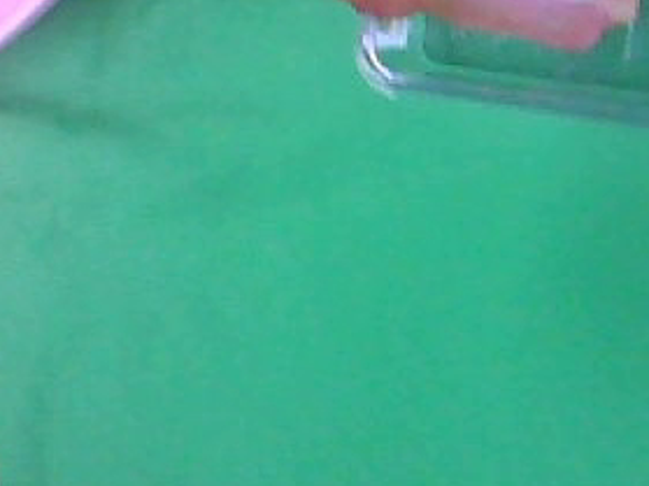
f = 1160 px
Prompt: What's the z-distance of pixel column 77, row 175 from the camera?
Response: 32.7 cm or so.

Prompt: For this image, determine the depth of pixel column 50, row 152.
Response: Maybe 32.8 cm.

Prompt: Looking at this photo, what's the depth of pixel column 247, row 326?
Response: I'd say 32.2 cm.

Prompt: How far is pixel column 26, row 394 from me, looking through this camera?
Response: Its depth is about 33.9 cm.

Prompt: Find the depth of pixel column 508, row 301.
Response: 30.6 cm or so.

Prompt: Any idea how far pixel column 203, row 477 is from pixel column 96, row 322?
Response: Best guess: 5.3 cm.

Prompt: Give me the depth of pixel column 96, row 322.
Response: Around 33.2 cm.

Prompt: If I'm looking through this camera, how far away is pixel column 203, row 477?
Response: I'd estimate 33.1 cm.

